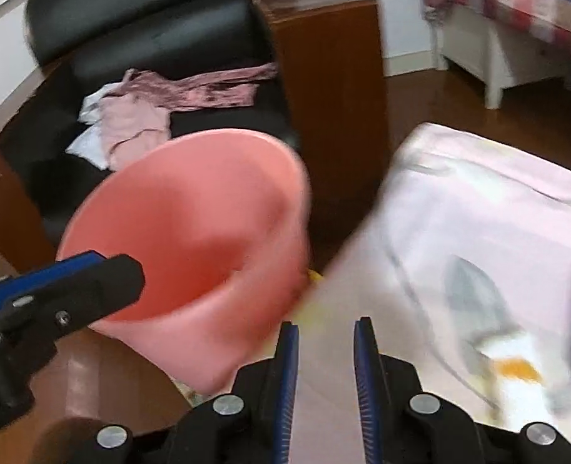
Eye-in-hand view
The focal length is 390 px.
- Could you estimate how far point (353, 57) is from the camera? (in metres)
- about 0.586 m
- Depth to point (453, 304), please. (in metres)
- about 0.228 m
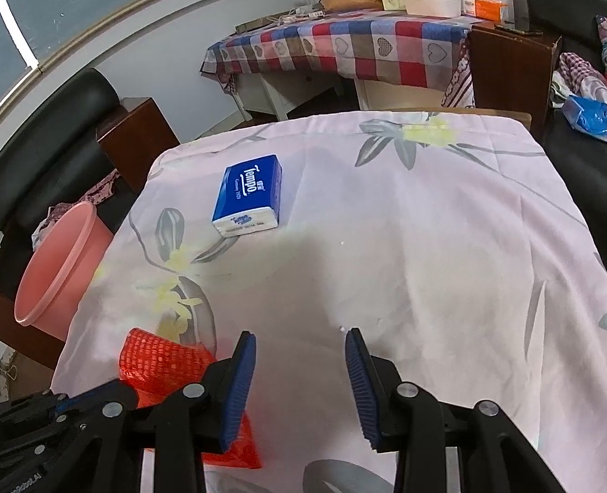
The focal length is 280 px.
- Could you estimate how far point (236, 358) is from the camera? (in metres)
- about 0.096 m
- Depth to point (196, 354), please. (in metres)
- about 0.148 m
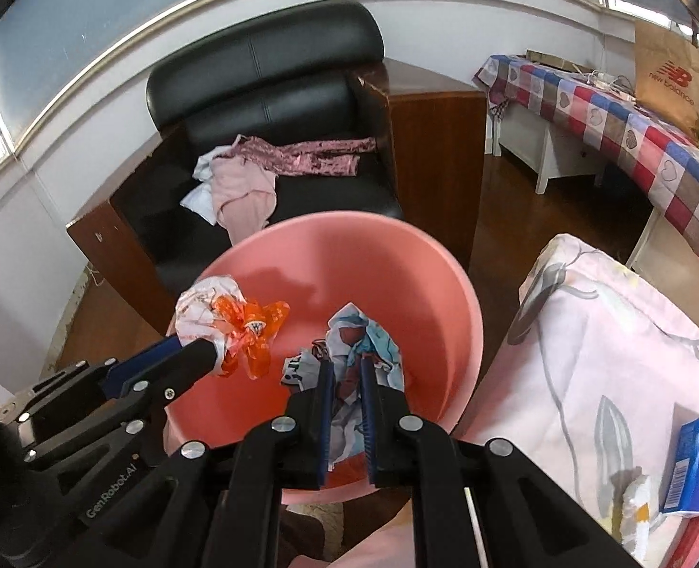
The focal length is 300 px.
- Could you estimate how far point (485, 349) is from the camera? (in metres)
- about 0.678 m
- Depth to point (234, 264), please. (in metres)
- about 0.248 m
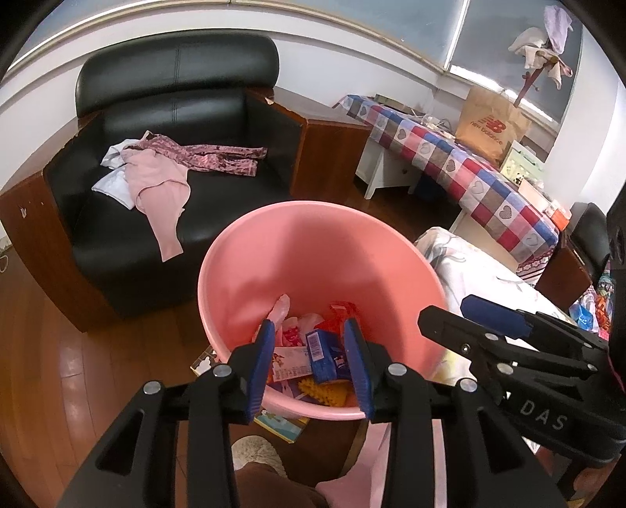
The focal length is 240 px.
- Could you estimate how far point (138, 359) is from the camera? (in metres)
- about 0.527 m
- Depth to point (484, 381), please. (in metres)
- about 0.068 m
